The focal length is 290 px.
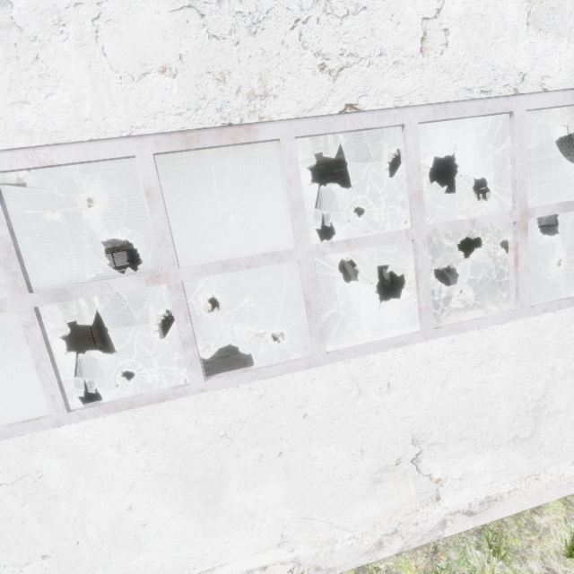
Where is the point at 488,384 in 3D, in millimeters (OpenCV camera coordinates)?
(2458, 1188, 3504)

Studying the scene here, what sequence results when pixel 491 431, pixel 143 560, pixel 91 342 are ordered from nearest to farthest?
1. pixel 143 560
2. pixel 491 431
3. pixel 91 342

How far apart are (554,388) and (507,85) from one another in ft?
12.0

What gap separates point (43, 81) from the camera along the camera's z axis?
7.70 ft

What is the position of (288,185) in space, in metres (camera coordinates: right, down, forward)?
(0.01, -1.00, 2.82)

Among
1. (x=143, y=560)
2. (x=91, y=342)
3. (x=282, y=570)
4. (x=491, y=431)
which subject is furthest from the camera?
(x=91, y=342)

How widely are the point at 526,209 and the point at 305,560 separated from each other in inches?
191

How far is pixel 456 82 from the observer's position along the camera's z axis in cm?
292

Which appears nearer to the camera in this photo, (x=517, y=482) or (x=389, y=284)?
(x=517, y=482)

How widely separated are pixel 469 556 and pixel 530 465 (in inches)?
55.0

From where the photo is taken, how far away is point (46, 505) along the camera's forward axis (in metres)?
2.83

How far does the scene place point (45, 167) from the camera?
8.18 feet

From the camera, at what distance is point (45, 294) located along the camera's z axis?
8.53 ft

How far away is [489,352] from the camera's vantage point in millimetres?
3441

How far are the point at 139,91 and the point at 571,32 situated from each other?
14.6 feet

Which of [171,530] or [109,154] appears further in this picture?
[171,530]

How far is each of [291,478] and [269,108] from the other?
3.87 meters

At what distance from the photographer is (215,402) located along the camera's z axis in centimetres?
297

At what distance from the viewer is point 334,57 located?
2.69 metres

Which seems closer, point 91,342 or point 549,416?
point 549,416

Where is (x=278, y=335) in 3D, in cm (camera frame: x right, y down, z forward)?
(-29, 167, 983)

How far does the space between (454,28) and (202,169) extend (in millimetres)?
9056

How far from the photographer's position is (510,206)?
3.34 meters
